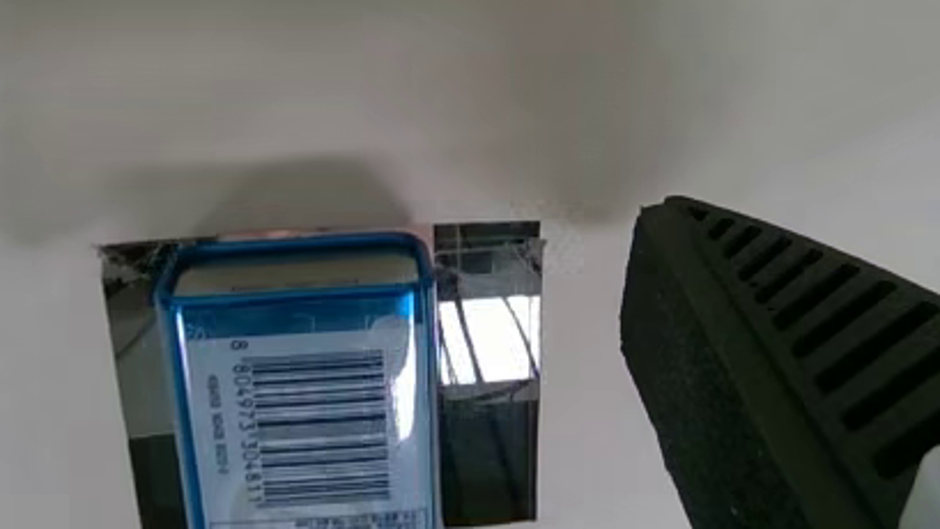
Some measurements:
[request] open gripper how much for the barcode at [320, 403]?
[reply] 1.8cm
